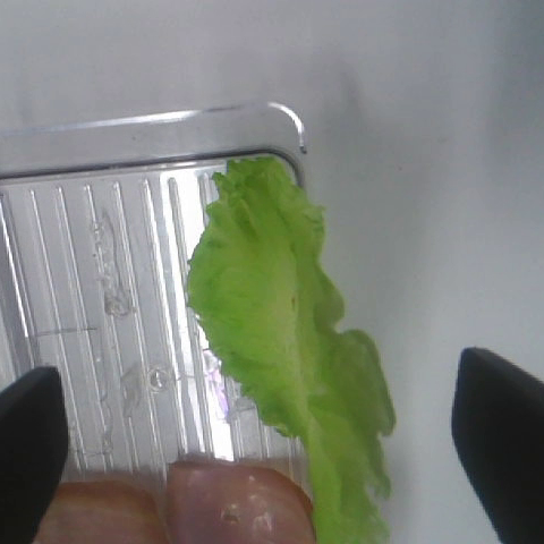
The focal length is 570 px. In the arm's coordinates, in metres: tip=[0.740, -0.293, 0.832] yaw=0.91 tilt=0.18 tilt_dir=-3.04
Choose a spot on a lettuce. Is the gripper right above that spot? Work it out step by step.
Lettuce: at (278, 341)
Where the gripper would land: (271, 294)
Error right in the image ≈ 0.003 m
Error up in the image ≈ -0.018 m
Image right, in the arm's axes = (cos(yaw), sin(yaw)) = (cos(0.91), sin(0.91)) = (0.614, 0.790)
Image up, in the arm's axes = (-sin(yaw), cos(yaw)) = (-0.790, 0.614)
Move = error right * image right + error up * image up = 0.003 * (0.614, 0.790) + (-0.018) * (-0.790, 0.614) = (0.016, -0.009) m
Goal = tip + move = (0.740, -0.293) + (0.016, -0.009) = (0.756, -0.302) m
Length of the move = sqrt(0.016^2 + (-0.009)^2) = 0.018 m
Lined up (within 0.02 m)? 0.018 < 0.02, so yes
